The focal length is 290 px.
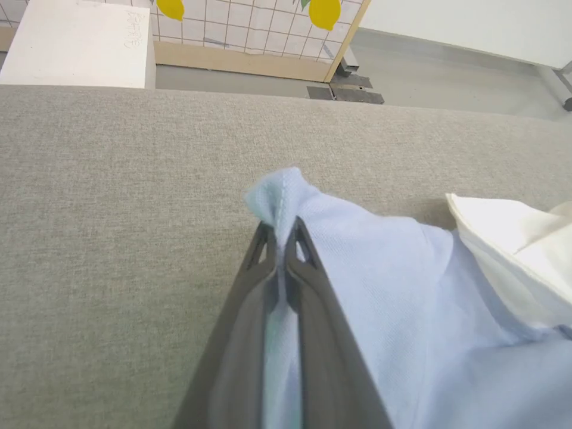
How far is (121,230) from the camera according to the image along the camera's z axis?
160 millimetres

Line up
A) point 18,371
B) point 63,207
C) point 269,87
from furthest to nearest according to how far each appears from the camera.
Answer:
point 269,87 → point 63,207 → point 18,371

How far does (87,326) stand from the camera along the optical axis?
0.136 m

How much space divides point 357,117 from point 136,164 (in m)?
0.201

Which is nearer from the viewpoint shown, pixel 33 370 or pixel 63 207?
pixel 33 370

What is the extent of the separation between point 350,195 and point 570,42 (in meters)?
1.572

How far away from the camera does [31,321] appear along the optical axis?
12.9 cm

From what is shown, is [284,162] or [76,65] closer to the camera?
[284,162]

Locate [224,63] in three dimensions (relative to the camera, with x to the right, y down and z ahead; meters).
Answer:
(-0.156, -0.387, 0.717)

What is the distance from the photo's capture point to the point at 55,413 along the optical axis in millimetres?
119

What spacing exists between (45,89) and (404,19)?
1049 millimetres

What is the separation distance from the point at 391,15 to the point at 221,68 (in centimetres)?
57.7

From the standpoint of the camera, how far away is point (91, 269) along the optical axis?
0.147 meters

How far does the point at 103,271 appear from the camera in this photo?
14.8 cm

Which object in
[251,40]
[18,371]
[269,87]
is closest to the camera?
[18,371]

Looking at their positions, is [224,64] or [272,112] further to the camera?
[224,64]

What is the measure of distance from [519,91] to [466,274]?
1.379 m

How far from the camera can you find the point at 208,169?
0.197 meters

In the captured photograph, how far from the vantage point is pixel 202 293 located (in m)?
0.158

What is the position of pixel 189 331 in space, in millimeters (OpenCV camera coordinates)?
(-50, 60, 149)

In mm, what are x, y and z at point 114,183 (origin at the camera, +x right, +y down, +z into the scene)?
(-106, -19, 172)

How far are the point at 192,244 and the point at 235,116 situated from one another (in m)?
0.117

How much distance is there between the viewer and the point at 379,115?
293mm
